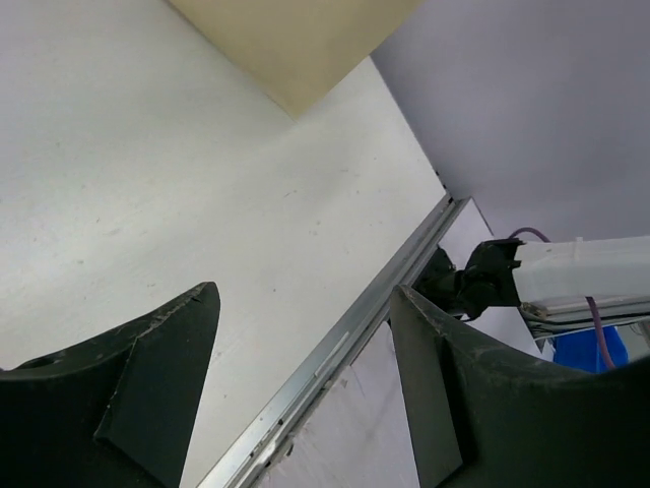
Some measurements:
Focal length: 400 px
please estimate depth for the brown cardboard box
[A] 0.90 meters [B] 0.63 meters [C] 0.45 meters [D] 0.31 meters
C
